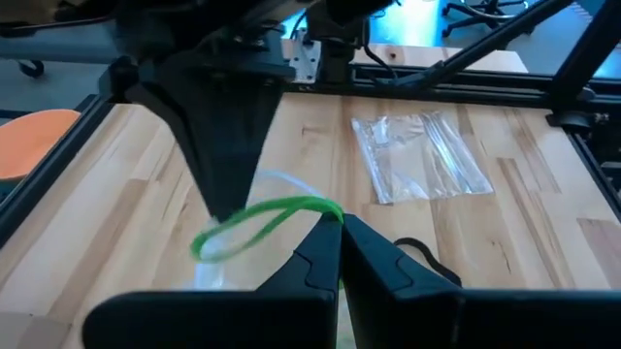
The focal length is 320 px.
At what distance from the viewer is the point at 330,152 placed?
0.46 meters

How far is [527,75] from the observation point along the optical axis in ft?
1.79

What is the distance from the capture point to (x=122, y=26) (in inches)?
5.34

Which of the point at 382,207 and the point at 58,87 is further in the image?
the point at 58,87

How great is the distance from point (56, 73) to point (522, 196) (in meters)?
2.51

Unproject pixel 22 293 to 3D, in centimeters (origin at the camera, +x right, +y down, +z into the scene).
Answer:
(-30.2, 12.1, 32.4)

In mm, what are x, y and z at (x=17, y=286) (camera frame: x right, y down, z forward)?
(-311, 115, 328)

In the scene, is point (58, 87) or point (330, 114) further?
point (58, 87)

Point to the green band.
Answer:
[328,207]

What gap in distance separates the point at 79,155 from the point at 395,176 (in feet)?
1.48

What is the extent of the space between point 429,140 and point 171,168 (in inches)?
14.81

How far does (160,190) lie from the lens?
1.348ft

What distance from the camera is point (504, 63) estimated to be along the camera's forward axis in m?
0.59

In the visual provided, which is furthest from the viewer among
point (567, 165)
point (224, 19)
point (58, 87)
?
point (58, 87)

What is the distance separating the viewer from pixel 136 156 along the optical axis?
0.45 m

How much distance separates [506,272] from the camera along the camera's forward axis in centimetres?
34.0

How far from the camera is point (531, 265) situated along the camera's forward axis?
346 millimetres
